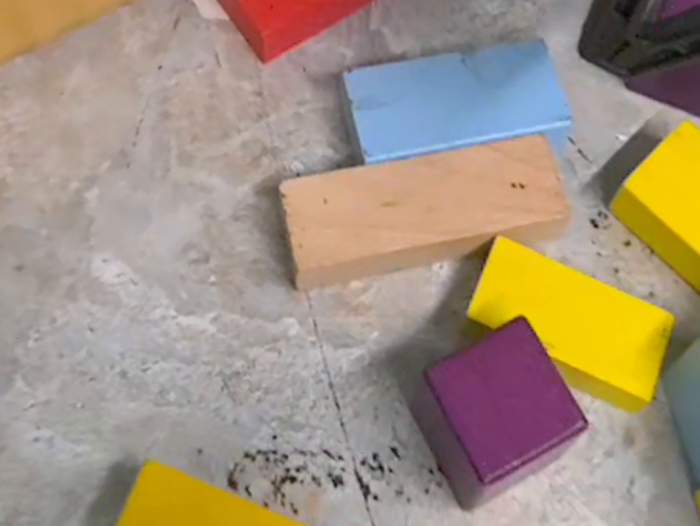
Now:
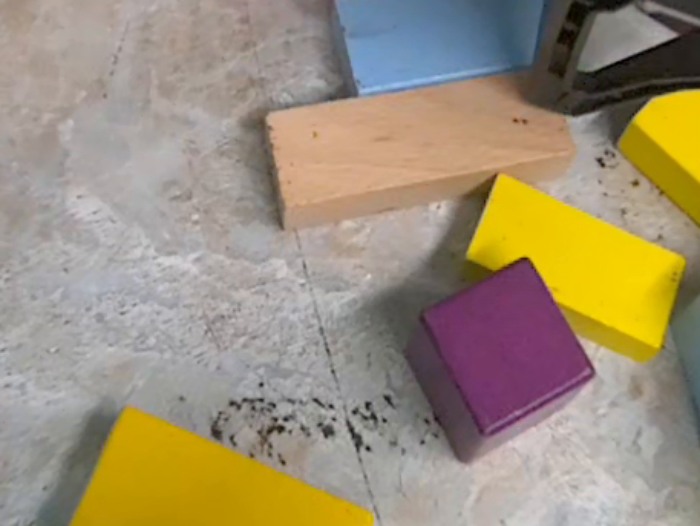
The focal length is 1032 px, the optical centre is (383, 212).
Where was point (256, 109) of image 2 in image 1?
[269, 177]
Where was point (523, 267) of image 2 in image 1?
[520, 324]
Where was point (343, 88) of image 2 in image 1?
[351, 156]
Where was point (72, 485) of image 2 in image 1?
out of view
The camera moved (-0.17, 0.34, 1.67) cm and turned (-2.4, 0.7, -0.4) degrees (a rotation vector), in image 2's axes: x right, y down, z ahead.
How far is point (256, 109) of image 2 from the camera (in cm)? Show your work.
Same point in image 1: (269, 177)
Lens distortion: small, but non-square pixels can throw off triangulation
Depth ≈ 27.4 cm
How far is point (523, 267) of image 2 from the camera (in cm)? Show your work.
Same point in image 1: (520, 324)
Lens distortion: small
With the camera's turn undone = (520, 324) rotated by (2.4, -0.7, 0.4) degrees = (506, 281)
Disparity in x = 506 − 523 = -17 px
Pixels from centre = 506 − 383 = 123 px
Depth = (focal length × move right − pixels from centre × move ahead) ÷ disparity = (1032 × (-0.17) − 123 × 1.67) ÷ (-17) = (-175.44 − 205.41) ÷ (-17) = -380.85 ÷ (-17) = 22.4 cm
